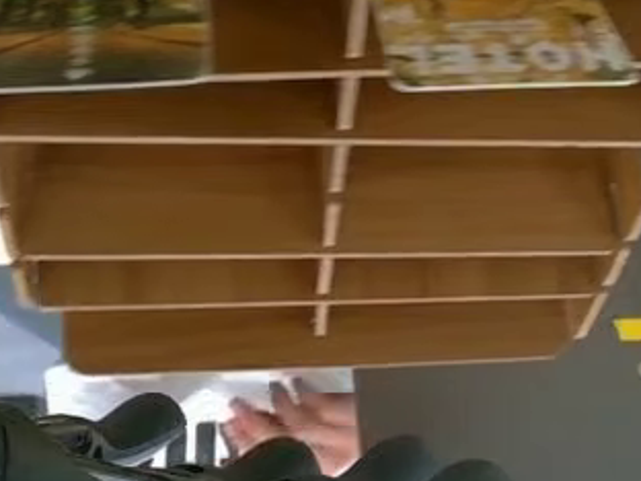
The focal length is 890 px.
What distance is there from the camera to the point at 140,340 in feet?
1.01

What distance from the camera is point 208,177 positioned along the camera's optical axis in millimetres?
278

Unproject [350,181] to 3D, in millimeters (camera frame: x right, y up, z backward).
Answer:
(9, 18, -277)

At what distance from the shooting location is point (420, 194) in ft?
0.91

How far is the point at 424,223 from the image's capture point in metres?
0.27

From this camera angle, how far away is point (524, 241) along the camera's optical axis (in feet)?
0.89

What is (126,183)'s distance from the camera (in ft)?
0.90

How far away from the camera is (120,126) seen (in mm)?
231

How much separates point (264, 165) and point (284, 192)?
11 millimetres

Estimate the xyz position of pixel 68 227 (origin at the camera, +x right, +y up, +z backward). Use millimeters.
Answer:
(-77, 4, -269)

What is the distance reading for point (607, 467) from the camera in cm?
44.1

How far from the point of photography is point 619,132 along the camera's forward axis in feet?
0.78

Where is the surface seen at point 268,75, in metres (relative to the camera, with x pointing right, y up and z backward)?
(-0.013, 0.041, -0.219)
